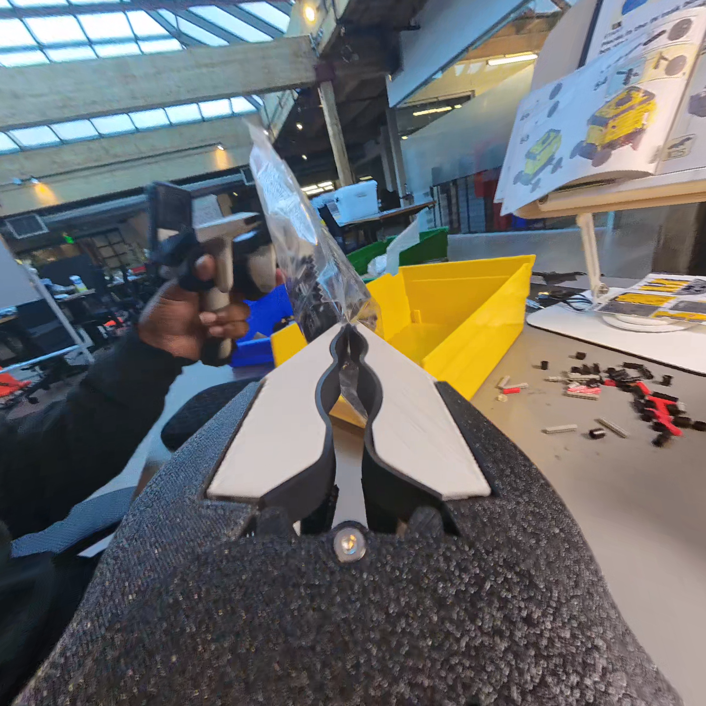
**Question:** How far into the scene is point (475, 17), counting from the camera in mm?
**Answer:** 3661 millimeters.

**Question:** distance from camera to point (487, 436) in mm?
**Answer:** 77 millimeters.

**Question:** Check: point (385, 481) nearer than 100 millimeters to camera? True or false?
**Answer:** True.

